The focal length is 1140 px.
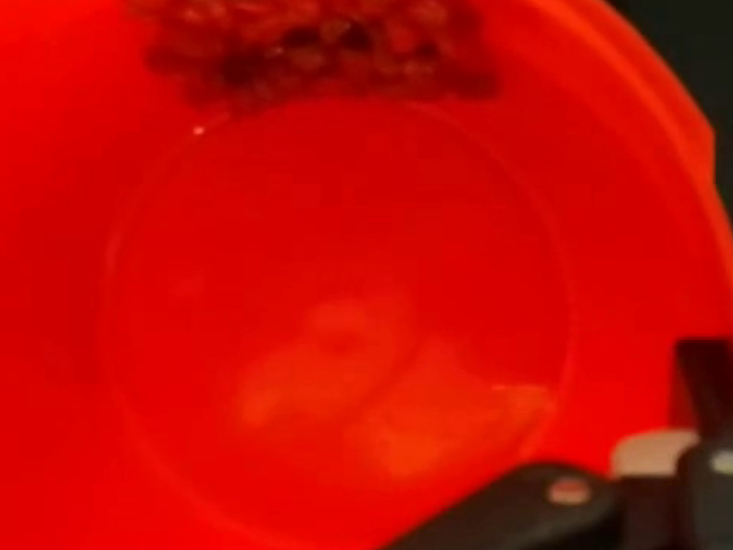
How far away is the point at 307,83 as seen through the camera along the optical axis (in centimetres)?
20.0

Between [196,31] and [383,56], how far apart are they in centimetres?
2.9

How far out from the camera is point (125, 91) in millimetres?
194

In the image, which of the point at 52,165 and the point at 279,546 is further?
the point at 279,546

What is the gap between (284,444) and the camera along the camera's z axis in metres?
0.23

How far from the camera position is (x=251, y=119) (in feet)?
0.68

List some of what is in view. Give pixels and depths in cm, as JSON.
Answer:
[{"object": "orange bowl", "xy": [291, 250], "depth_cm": 21.7}]

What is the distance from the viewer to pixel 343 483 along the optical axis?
226mm

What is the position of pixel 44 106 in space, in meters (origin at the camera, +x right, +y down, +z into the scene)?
(-0.049, -0.026, 0.187)

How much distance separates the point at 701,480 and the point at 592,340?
0.09 m

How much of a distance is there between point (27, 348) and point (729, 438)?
129mm

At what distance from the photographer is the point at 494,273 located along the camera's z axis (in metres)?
0.21

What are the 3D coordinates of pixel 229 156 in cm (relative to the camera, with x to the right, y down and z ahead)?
(-2.4, -2.1, 21.1)

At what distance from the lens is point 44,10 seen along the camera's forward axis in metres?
0.17

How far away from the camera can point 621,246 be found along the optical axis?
7.58 inches

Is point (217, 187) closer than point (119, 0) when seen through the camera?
No

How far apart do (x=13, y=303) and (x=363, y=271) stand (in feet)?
0.20
